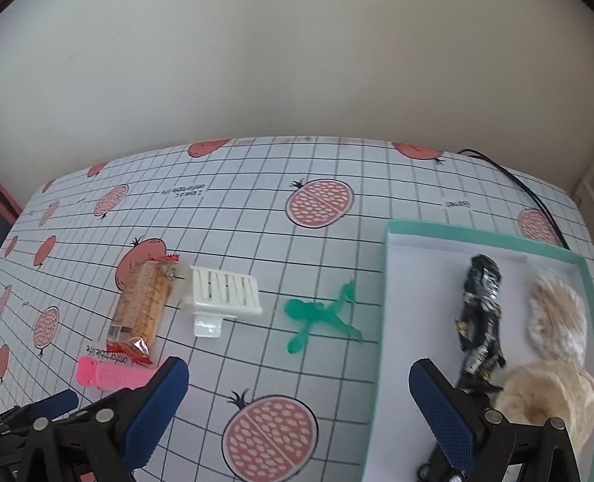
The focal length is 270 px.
- Compare the depth of the orange snack packet at <142, 311> and the black robot toy at <481, 309>. Which is farther?
- The more distant is the orange snack packet.
- Depth of the pink hair roller at <112, 372> from the viewer?
- I'd say 5.9 inches.
- Depth of pixel <452, 238> from the viewer?
- Close to 7.6 inches.
- Which is closer to the camera if you compare pixel <453, 209> and the black toy car at <444, 474>?
- It looks like the black toy car at <444, 474> is nearer.
- Is pixel <416, 199> at less than 4.8 inches from the camera? Return a boolean.
- False
- I need the actual distance from pixel <120, 193> to the black robot toy at <481, 309>, not the on-screen one.
- 18.0 inches or so.
- how far is the pink hair roller at <112, 372> from the black toy car at <444, 474> in real life
- Close to 9.4 inches.
- Find the depth of pixel <301, 473>.
- 4.8 inches, roughly.
